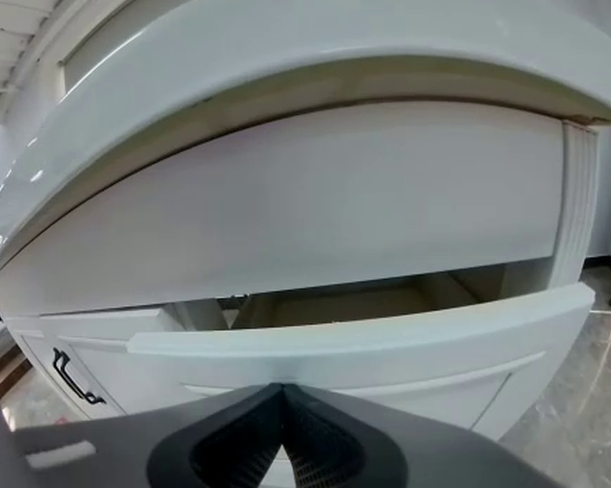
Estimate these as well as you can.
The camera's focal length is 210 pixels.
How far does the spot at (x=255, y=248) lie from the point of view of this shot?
0.118 meters

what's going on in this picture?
a dark gripper is in front of a white cabinet with a drawer pulled partway out under a glossy white countertop.

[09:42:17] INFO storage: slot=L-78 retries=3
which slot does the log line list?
the slot is L-78.

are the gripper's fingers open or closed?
closed, tips together

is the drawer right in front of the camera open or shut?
partly open

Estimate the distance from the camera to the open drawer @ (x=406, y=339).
0.097 meters

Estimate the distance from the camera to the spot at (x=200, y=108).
0.071 meters

